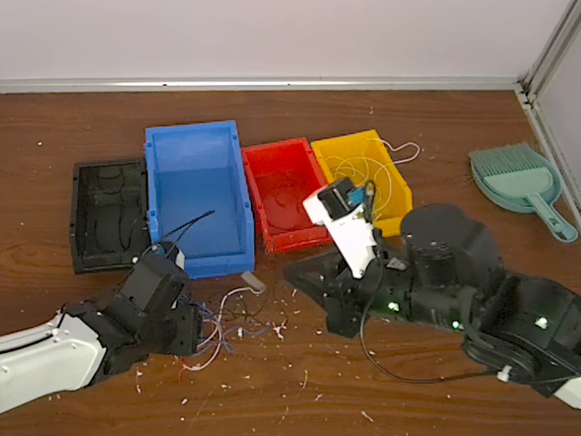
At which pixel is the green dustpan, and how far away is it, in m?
(504, 173), 1.084 m
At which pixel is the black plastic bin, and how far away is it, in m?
(110, 200), 1.067 m
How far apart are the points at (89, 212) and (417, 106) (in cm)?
67.4
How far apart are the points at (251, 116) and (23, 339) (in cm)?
73.1
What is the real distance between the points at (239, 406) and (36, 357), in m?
0.393
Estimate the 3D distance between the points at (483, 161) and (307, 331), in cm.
46.7
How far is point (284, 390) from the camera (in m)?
0.856
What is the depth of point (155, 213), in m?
0.912
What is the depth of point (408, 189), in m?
0.982
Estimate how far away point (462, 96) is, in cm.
122.9
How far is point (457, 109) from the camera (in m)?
1.208
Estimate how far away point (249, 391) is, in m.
0.857
